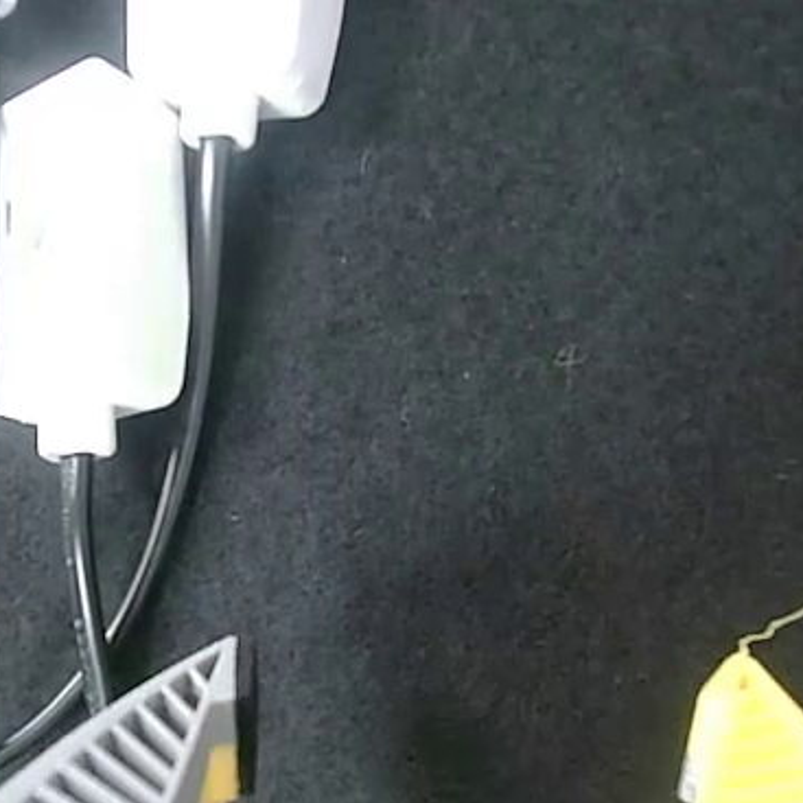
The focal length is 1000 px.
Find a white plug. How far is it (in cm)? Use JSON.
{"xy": [235, 64], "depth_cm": 14.5}
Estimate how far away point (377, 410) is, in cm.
14.7
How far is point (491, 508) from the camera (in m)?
0.140
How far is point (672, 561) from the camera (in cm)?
13.2
